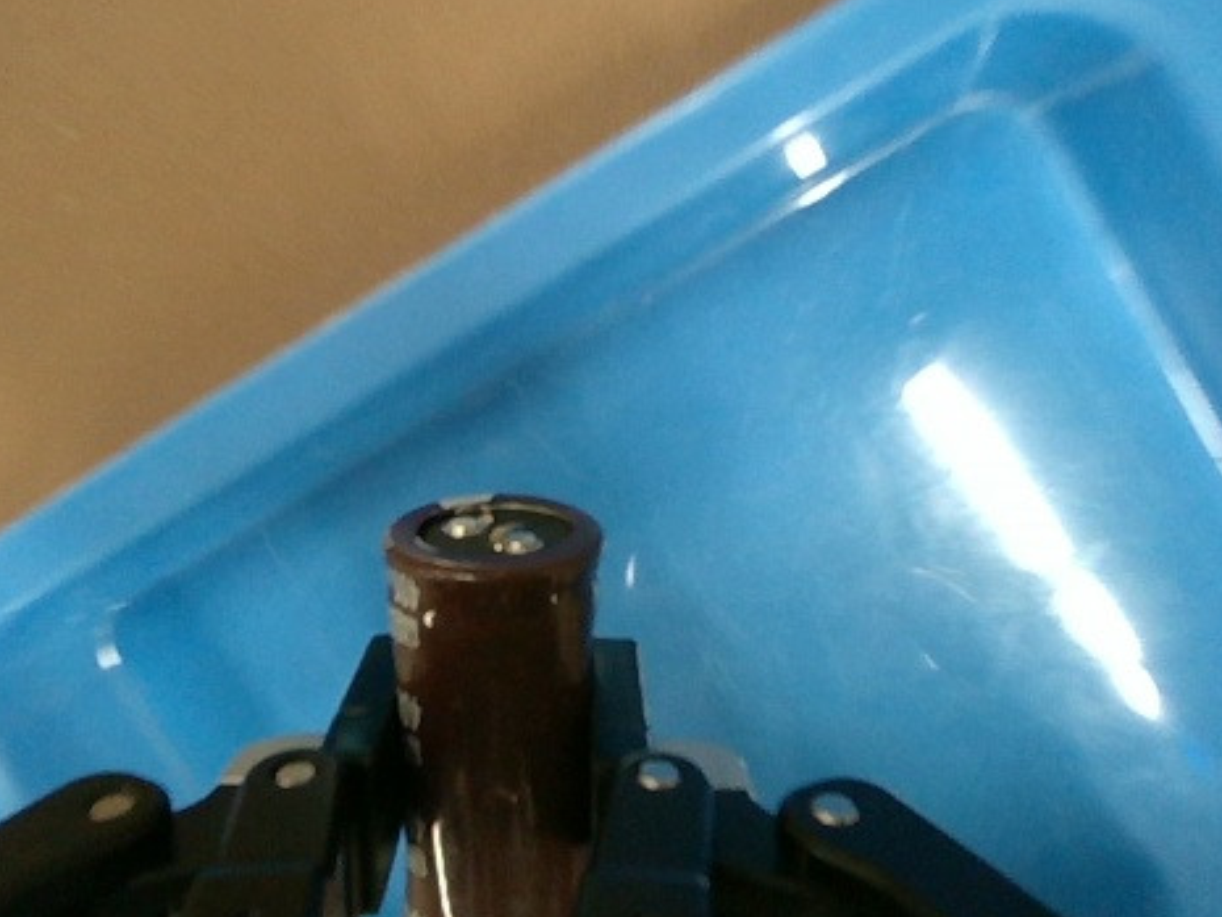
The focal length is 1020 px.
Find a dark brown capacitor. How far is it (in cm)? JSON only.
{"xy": [490, 574], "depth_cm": 12.4}
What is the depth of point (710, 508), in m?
0.20
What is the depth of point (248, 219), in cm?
19.8
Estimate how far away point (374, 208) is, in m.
0.20
